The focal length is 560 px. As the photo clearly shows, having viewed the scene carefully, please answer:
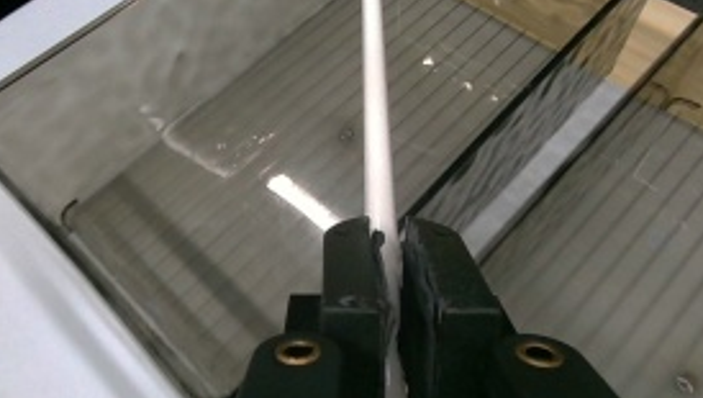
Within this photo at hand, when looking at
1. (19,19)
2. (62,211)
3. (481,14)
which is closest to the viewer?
(62,211)

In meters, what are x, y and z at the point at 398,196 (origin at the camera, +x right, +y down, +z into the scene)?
(0.022, -0.001, 0.263)

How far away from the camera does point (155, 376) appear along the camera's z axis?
0.23 meters

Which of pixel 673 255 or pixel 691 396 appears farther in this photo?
pixel 673 255

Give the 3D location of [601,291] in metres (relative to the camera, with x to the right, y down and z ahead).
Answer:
(0.104, 0.039, 0.234)

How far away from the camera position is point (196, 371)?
0.23 metres

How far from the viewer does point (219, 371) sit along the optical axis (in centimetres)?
22.5

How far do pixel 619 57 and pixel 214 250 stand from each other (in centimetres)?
22.5

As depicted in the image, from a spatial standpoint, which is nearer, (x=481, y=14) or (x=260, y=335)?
(x=260, y=335)

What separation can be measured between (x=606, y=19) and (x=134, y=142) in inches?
8.57

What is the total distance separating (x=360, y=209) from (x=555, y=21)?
0.486 feet

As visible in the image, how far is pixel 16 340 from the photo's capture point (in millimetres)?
237

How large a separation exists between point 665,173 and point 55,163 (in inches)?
10.99

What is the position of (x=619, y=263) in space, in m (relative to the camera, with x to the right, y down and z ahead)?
(0.114, 0.028, 0.240)

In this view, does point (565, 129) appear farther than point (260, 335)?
Yes

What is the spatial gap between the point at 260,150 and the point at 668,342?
0.20 metres

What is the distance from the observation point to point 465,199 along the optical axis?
0.21 m

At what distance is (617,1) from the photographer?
0.705 ft

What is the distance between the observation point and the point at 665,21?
28.8 cm

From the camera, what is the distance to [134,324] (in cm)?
15.8

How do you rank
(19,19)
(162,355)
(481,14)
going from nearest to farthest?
(162,355), (481,14), (19,19)

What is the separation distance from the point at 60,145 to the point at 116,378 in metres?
0.11

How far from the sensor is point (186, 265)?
9.90 inches
